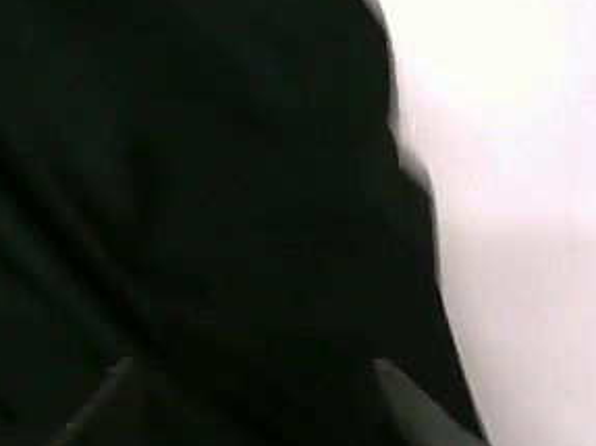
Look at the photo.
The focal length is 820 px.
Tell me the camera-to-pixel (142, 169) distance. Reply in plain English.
Its depth is about 0.248 meters.
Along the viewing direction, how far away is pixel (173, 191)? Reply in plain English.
It's about 0.249 meters away.
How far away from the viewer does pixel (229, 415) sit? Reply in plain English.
0.260 meters.
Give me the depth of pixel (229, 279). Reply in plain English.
Roughly 0.252 meters.
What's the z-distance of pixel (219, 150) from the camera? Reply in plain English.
Around 0.247 meters.
